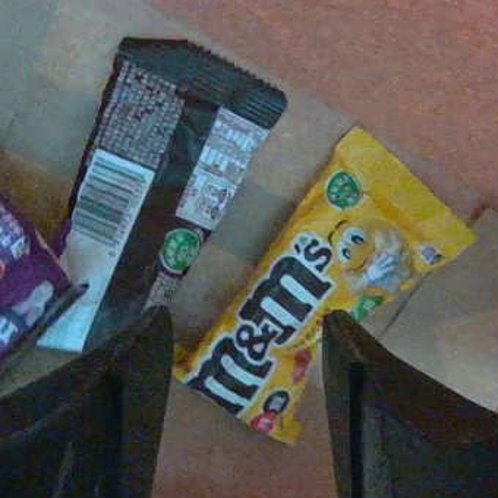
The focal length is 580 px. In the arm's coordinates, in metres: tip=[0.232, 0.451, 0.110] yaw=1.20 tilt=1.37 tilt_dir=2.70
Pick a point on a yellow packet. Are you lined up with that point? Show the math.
Yellow packet: pixel (369, 229)
Spot straight below the gripper: (180, 387)
Error right in the image ~ 0.063 m
Error up in the image ~ 0.060 m
Image right, in the arm's axes = (cos(yaw), sin(yaw)) = (cos(1.20), sin(1.20)) = (0.362, 0.932)
Image up, in the arm's axes = (-sin(yaw), cos(yaw)) = (-0.932, 0.362)
Move = error right * image right + error up * image up = 0.063 * (0.362, 0.932) + 0.060 * (-0.932, 0.362) = (-0.033, 0.080) m
Target = tip + move = (0.232, 0.451) + (-0.033, 0.080) = (0.199, 0.531) m
Distance to move = sqrt((-0.033)**2 + 0.080**2) = 0.087 m
Lined up (within 0.02 m)? 0.087 >= 0.02, so no
